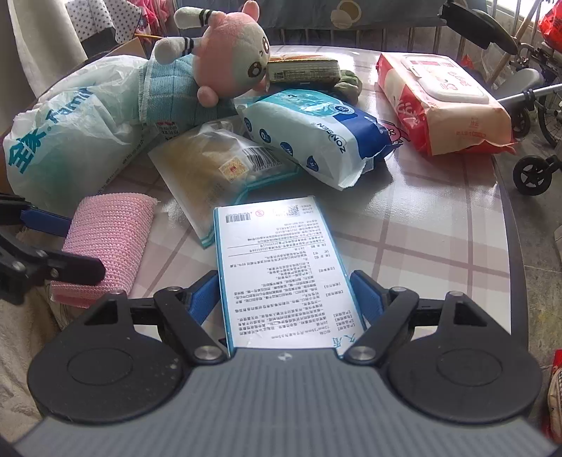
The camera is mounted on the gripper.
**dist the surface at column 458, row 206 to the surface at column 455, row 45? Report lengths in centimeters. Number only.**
143.7

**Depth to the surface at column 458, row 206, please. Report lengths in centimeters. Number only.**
18.7

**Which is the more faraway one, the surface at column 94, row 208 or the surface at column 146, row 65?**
surface at column 146, row 65

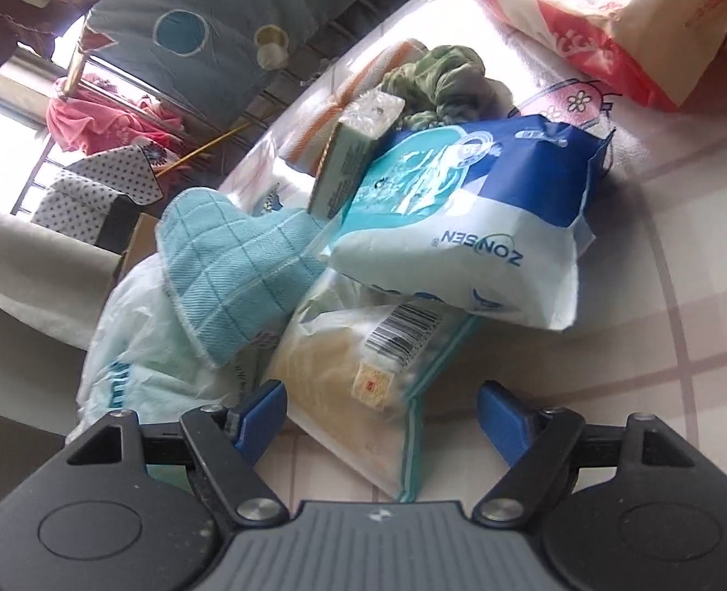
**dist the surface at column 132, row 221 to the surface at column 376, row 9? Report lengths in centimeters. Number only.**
110.6

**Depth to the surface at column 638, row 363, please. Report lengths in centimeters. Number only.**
11.9

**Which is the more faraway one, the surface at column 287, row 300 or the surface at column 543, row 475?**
surface at column 287, row 300

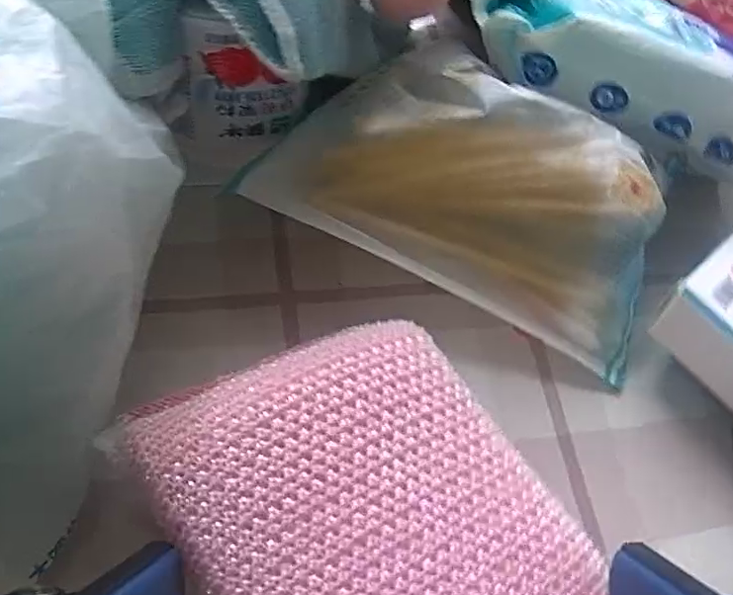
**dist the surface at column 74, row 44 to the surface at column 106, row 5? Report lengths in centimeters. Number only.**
3.0

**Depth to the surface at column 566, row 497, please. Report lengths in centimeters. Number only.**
19.2

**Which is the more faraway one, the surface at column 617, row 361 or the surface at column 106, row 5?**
surface at column 617, row 361

